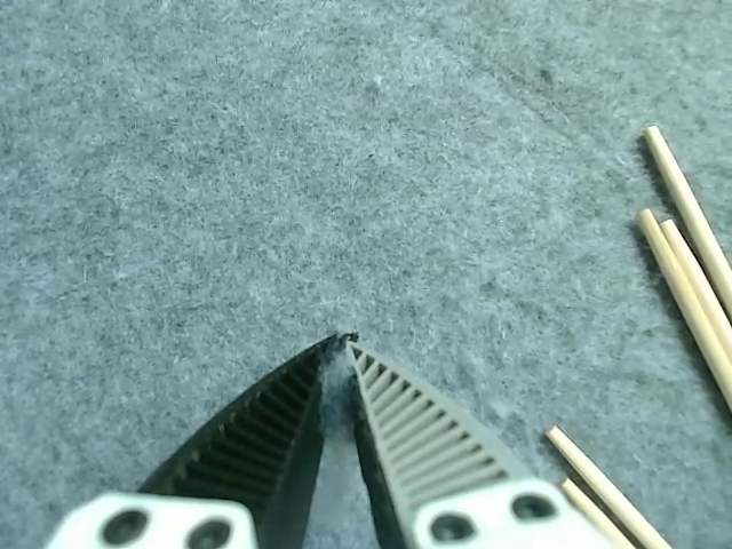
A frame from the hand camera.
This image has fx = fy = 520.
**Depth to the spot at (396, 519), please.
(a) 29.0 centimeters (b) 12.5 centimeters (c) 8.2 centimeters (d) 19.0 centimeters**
c

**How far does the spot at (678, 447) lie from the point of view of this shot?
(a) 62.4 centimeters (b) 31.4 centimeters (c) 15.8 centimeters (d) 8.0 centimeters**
c

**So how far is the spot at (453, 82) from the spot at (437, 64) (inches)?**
0.4 inches

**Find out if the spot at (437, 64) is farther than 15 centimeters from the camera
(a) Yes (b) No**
a

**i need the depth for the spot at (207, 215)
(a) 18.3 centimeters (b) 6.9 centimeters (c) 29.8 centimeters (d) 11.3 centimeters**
a

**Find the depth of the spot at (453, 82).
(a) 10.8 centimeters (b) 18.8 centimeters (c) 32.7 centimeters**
b

